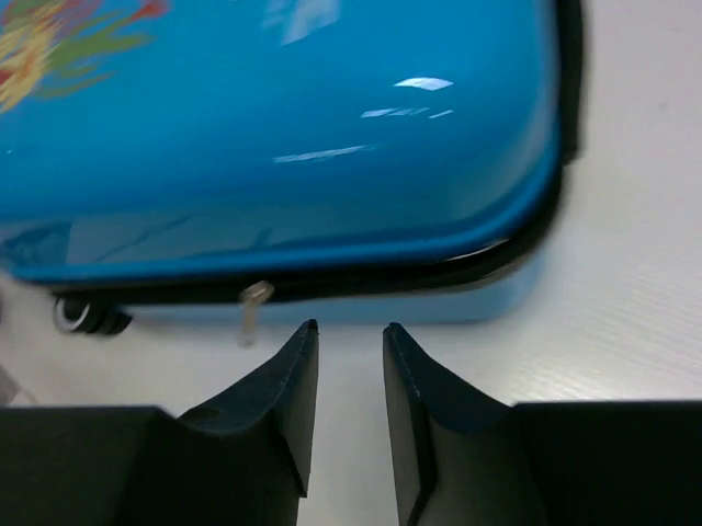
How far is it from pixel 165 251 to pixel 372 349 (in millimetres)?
165

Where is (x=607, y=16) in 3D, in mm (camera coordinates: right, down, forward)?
(207, -210, 356)

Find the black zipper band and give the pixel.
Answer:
[329, 284]

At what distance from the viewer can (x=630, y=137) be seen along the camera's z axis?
0.314m

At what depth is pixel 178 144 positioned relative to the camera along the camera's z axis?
18.6cm

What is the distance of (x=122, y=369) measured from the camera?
42.1 cm

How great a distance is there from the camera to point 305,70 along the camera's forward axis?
17.0 centimetres

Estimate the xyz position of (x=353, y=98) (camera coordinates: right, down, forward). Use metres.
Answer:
(-0.002, -0.064, 0.161)

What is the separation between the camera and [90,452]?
32 millimetres

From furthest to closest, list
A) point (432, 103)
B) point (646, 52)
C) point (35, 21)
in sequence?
1. point (646, 52)
2. point (35, 21)
3. point (432, 103)

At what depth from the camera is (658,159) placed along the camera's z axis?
30.1 centimetres

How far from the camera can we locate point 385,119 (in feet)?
0.519

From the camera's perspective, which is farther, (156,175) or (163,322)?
(163,322)

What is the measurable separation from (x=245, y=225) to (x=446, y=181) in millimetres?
97

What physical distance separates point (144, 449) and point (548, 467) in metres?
0.031

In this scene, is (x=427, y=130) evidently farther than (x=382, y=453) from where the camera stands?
No

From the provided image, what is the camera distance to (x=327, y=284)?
0.233m

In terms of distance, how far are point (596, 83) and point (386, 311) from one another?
0.246 metres
